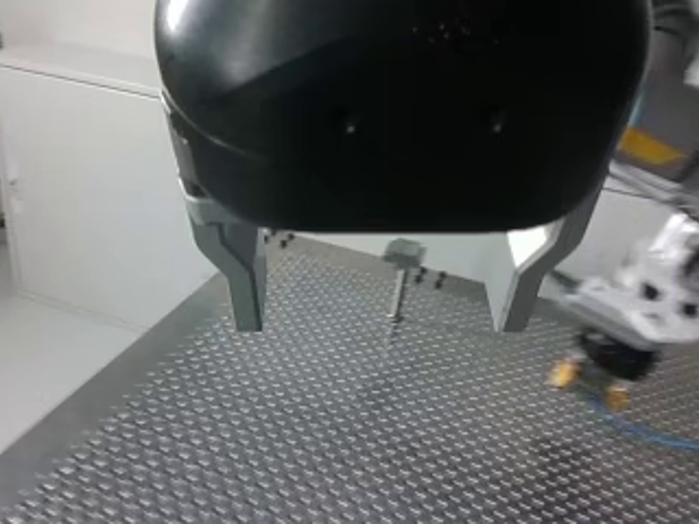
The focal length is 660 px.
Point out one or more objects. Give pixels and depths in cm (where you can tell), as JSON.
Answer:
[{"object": "clip", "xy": [403, 254], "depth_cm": 75.9}, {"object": "cable", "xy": [691, 446]}]

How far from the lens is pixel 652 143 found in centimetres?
51.9

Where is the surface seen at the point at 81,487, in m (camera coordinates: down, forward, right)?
(0.190, 0.548, -0.225)

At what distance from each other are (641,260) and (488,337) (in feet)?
0.949

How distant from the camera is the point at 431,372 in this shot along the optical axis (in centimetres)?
75.7

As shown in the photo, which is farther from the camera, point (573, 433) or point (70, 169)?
point (70, 169)

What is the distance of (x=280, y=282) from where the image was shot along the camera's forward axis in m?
0.897

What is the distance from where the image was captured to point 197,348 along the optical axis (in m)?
0.740

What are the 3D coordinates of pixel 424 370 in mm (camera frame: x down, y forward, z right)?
(124, 758, 86)

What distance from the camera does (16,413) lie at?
1583 mm

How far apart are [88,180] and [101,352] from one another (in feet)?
1.578

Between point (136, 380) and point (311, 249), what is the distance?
381 millimetres

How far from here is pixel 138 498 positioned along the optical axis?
54.7 centimetres

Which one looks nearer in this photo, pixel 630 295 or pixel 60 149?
pixel 630 295

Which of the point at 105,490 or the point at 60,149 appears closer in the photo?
the point at 105,490

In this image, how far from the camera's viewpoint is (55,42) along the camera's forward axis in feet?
5.929

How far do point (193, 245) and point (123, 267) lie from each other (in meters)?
0.246

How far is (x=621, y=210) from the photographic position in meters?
1.314
